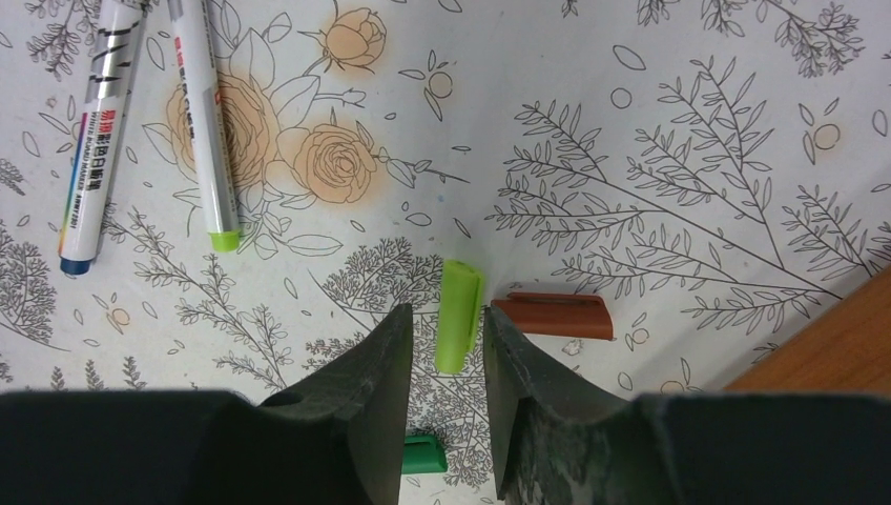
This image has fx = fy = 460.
(1) If I tell the robot to shift its gripper rightward in the camera frame, will that help it reach the blue cap located at 73,267?
Solution: no
(2) To keep clear of the blue cap located at 73,267, should the operator jog the gripper to the right or left, as seen in the camera image?
Solution: right
